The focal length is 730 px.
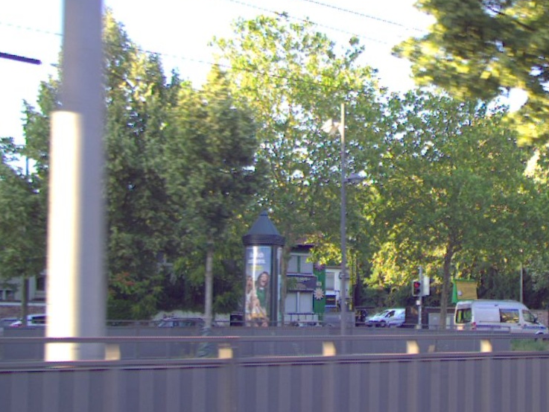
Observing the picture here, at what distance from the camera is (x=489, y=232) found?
3430cm

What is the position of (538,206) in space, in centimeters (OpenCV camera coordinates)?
(1274, 2, 3469)

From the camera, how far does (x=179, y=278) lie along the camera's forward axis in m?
48.0

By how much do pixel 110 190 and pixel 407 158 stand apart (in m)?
16.6

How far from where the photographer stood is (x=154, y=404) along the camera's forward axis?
4362 mm

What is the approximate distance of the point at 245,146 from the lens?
56.1 feet

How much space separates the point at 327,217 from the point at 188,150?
1962cm

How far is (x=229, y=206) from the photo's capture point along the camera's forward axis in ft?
56.5

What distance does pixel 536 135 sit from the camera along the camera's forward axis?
868 centimetres

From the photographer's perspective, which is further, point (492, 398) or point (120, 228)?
point (120, 228)

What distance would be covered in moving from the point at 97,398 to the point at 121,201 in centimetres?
2472

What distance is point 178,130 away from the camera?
1707 cm

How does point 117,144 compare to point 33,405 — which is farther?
point 117,144

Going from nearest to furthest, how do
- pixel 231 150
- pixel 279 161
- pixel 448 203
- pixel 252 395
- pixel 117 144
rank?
1. pixel 252 395
2. pixel 231 150
3. pixel 117 144
4. pixel 448 203
5. pixel 279 161

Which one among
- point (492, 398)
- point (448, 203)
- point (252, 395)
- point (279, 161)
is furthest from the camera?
point (279, 161)

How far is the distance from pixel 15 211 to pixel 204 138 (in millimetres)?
9914

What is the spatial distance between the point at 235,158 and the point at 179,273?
3163 centimetres

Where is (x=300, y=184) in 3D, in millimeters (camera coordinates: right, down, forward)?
(1227, -897, 33698)

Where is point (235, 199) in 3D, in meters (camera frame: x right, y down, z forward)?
(-0.89, -0.13, 17.56)

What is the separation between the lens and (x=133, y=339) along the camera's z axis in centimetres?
435

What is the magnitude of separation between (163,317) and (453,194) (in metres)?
22.0

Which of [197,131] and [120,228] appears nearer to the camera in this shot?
[197,131]

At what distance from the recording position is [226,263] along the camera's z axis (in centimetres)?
4641
